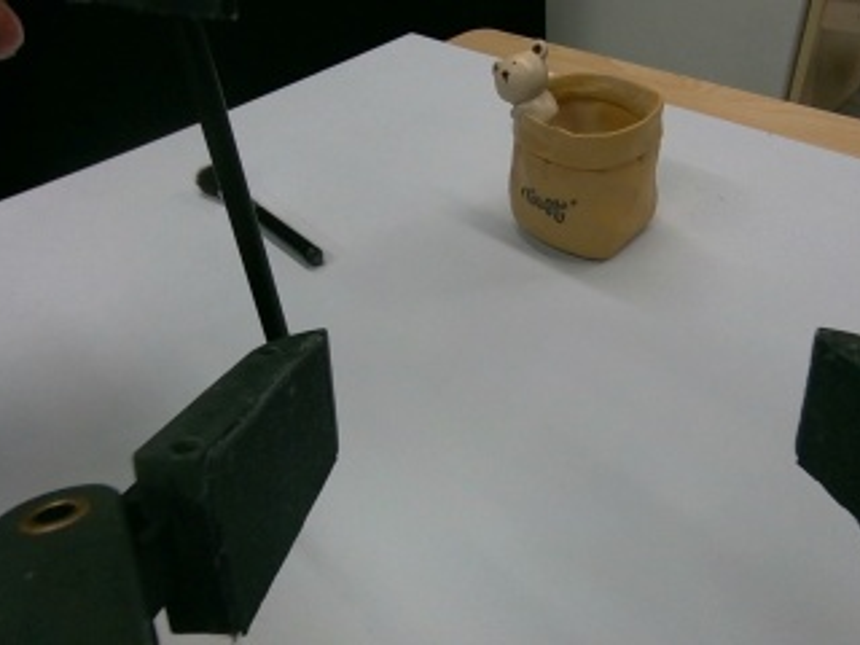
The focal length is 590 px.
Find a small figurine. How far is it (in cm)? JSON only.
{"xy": [522, 73], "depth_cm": 28.3}
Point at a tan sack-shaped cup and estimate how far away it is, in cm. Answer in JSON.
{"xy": [584, 154], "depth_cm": 28.3}
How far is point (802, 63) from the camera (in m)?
1.328
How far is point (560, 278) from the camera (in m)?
0.321
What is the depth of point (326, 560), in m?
0.218
